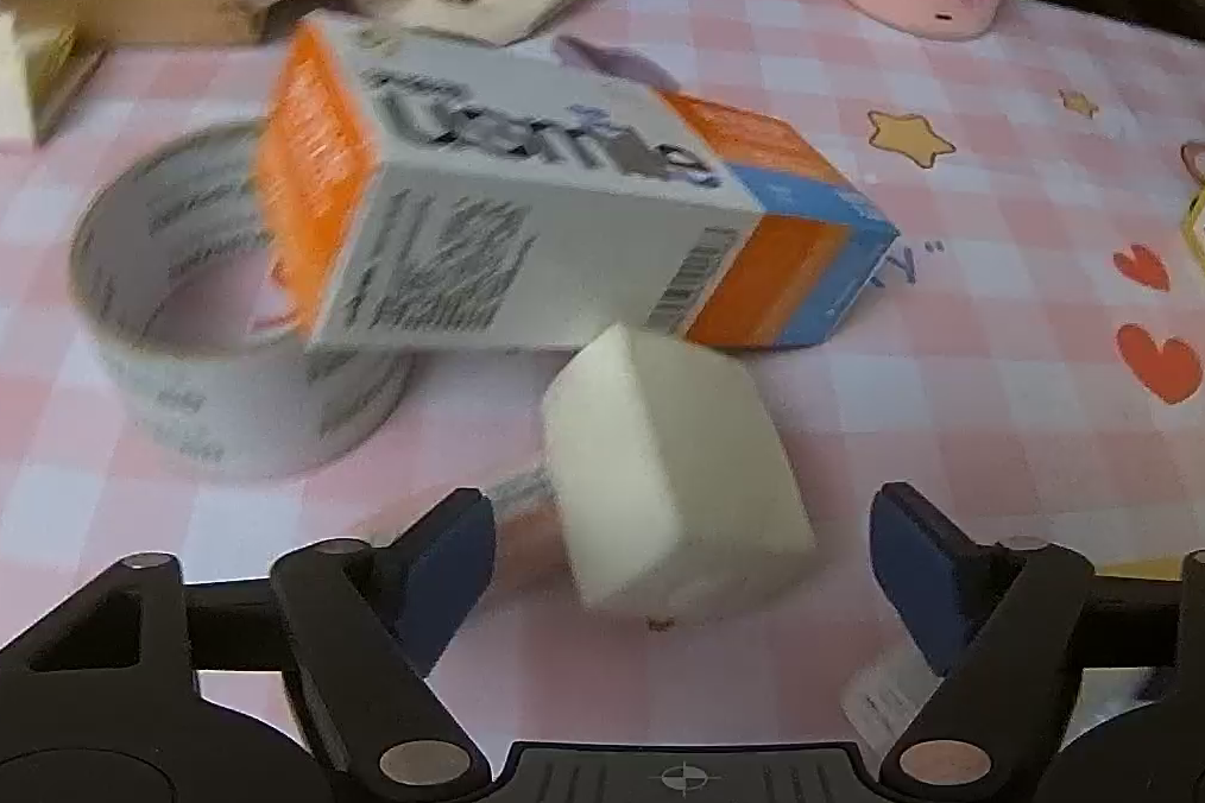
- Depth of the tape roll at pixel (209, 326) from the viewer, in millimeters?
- About 210 mm
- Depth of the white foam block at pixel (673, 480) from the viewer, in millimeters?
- About 158 mm
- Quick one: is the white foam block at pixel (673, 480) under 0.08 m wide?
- Yep
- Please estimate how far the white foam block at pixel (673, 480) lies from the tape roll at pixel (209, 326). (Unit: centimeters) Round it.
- About 14 cm
